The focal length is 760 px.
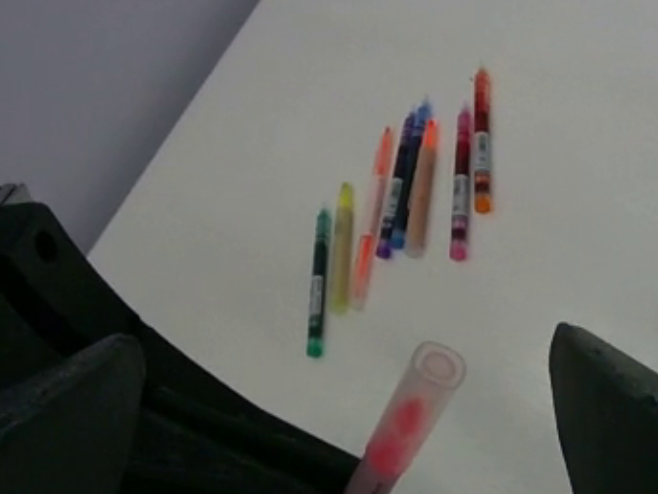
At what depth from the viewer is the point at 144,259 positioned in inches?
27.56

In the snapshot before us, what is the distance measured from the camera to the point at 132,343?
0.14 m

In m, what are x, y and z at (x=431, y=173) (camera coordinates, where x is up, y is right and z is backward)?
(0.050, 0.070, -0.515)

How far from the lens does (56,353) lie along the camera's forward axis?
18.0cm

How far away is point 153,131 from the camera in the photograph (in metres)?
0.81

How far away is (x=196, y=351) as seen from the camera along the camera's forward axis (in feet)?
1.94

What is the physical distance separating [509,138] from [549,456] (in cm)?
20.9

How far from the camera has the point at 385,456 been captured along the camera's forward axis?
0.19 m

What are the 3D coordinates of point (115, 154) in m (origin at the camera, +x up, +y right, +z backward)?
(0.096, -0.220, -0.795)

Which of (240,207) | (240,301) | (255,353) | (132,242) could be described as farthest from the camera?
(132,242)

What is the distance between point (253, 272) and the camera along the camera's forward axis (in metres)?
0.59

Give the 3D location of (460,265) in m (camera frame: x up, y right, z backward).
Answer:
(-0.011, 0.082, -0.466)

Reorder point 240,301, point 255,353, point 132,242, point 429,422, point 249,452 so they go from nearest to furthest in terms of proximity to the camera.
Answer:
1. point 429,422
2. point 249,452
3. point 255,353
4. point 240,301
5. point 132,242

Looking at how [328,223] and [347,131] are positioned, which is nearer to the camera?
[328,223]

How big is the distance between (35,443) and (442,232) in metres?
0.40

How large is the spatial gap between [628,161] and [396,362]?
18.1 cm

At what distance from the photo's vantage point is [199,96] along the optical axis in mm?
775

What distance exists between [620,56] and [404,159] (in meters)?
0.16

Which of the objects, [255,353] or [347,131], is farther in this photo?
[347,131]

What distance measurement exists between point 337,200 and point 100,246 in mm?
308

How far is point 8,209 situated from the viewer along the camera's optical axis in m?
0.19

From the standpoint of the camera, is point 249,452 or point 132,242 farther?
point 132,242

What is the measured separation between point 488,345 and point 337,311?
0.402 feet
